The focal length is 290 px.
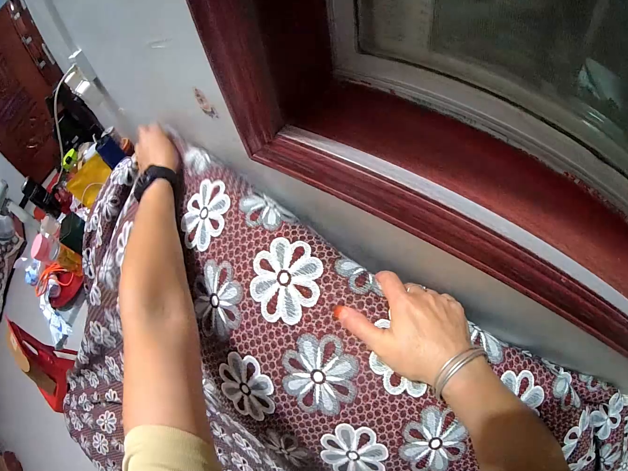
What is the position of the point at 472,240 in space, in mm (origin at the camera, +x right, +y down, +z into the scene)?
(113, 3, 185)

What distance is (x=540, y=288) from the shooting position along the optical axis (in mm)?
172

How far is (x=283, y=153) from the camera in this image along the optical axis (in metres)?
0.255

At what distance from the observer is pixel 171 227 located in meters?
0.312

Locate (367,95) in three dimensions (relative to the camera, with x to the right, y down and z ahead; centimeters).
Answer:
(4.9, -13.8, 25.6)

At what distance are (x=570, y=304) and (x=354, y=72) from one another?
0.281 metres

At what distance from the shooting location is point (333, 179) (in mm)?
238

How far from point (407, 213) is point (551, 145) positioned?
0.138m

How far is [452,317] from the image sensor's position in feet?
0.781

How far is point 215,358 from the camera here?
30.8 cm

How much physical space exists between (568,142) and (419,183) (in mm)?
131

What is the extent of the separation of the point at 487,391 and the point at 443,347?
6.0 centimetres

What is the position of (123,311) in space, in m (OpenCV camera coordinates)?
(-0.176, 0.065, 0.214)

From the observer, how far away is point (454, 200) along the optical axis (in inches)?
7.12

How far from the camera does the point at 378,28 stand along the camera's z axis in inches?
7.77

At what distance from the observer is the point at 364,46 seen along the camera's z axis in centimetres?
21.5
